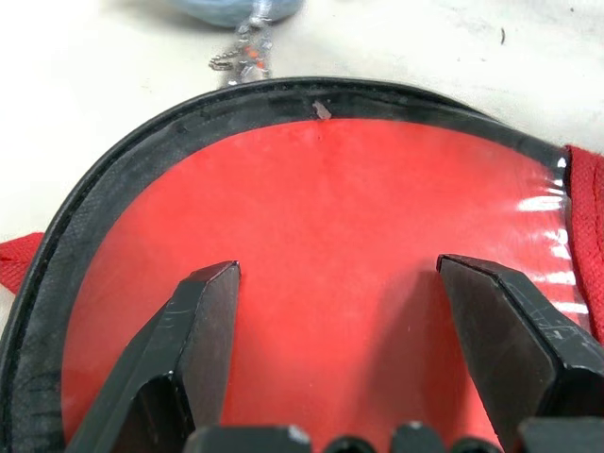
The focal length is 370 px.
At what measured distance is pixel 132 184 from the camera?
4.47 inches

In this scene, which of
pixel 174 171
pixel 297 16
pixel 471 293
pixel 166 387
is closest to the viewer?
pixel 166 387

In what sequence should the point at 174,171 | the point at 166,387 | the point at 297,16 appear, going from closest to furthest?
the point at 166,387 → the point at 174,171 → the point at 297,16

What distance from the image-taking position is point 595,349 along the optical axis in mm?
60

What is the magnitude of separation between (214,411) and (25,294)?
0.180ft

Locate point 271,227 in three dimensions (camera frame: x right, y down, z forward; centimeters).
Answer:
(-1.0, 0.0, 11.7)

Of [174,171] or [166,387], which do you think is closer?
[166,387]

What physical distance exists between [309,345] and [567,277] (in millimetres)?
80

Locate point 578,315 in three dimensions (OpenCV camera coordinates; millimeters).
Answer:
(79, 25, 105)

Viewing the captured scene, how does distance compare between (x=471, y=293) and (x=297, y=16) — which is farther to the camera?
(x=297, y=16)

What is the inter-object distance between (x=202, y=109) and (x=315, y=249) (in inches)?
2.49

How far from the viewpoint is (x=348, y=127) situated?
0.136 metres

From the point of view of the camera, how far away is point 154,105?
0.144m

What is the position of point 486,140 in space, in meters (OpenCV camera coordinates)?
(0.066, -0.032, 0.132)

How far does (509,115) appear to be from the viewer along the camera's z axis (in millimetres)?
154

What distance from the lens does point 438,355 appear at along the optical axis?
0.096 m

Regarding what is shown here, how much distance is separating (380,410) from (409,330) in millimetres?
22

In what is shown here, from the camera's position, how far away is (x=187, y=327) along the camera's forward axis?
68 millimetres

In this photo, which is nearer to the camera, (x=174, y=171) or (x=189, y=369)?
(x=189, y=369)

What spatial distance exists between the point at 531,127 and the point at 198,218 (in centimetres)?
13.7

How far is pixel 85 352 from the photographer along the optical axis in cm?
9.2

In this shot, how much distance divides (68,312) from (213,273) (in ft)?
0.132

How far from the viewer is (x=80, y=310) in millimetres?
97
